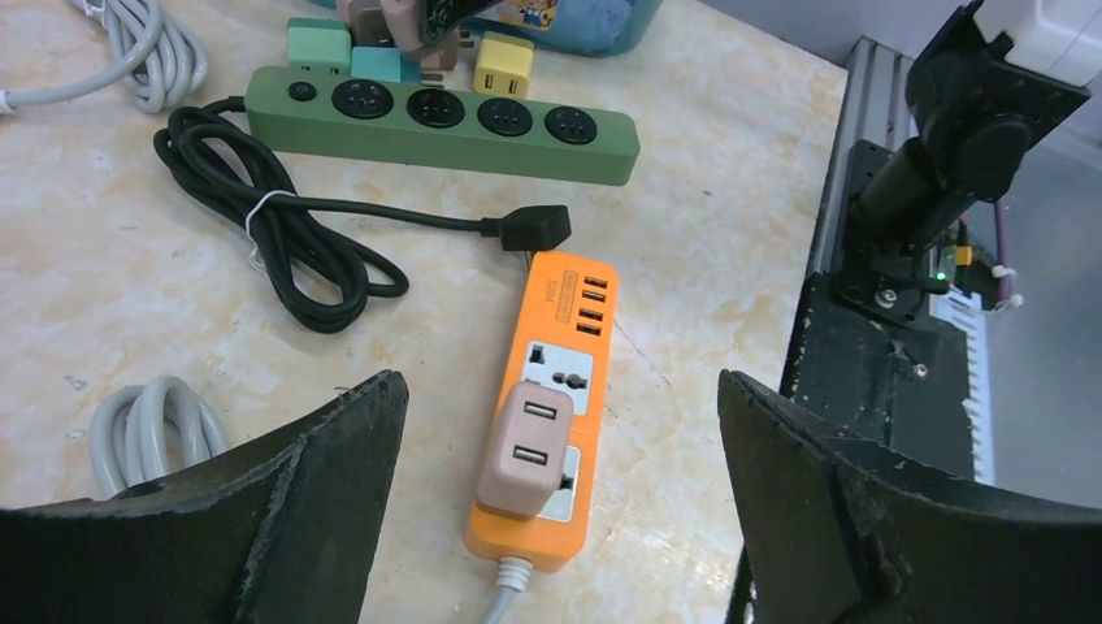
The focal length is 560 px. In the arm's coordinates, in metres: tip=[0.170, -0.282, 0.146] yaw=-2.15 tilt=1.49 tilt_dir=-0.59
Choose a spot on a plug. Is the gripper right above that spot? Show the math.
Plug: at (521, 475)
Going straight down, the gripper lands at: (529, 466)
Gap right in the picture ~ -0.003 m
Gap up in the picture ~ -0.003 m
Picture right, in the arm's axes = (cos(yaw), sin(yaw)) = (cos(-2.15), sin(-2.15)) = (-0.547, -0.837)
Picture up, in the arm's axes = (-sin(yaw), cos(yaw)) = (0.837, -0.547)
Move = gap right * picture right + gap up * picture up = -0.003 * (-0.547, -0.837) + (-0.003) * (0.837, -0.547) = (-0.001, 0.004) m
Target = tip + move = (0.170, -0.282) + (-0.001, 0.004) = (0.169, -0.278) m
Length of the move = sqrt((-0.001)**2 + 0.004**2) = 0.004 m
Lined up (within 0.02 m)? 0.004 < 0.02, so yes
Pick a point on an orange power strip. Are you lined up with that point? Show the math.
Orange power strip: at (560, 351)
Going straight down, the gripper lands at: (529, 466)
Gap right in the picture ~ 0.019 m
Gap up in the picture ~ 0.076 m
Picture right, in the arm's axes = (cos(yaw), sin(yaw)) = (cos(-2.15), sin(-2.15)) = (-0.547, -0.837)
Picture up, in the arm's axes = (-sin(yaw), cos(yaw)) = (0.837, -0.547)
Move = gap right * picture right + gap up * picture up = 0.019 * (-0.547, -0.837) + 0.076 * (0.837, -0.547) = (0.053, -0.057) m
Target = tip + move = (0.170, -0.282) + (0.053, -0.057) = (0.223, -0.339) m
Length of the move = sqrt(0.053**2 + (-0.057)**2) = 0.078 m
Lined up (within 0.02 m)? 0.078 >= 0.02, so no
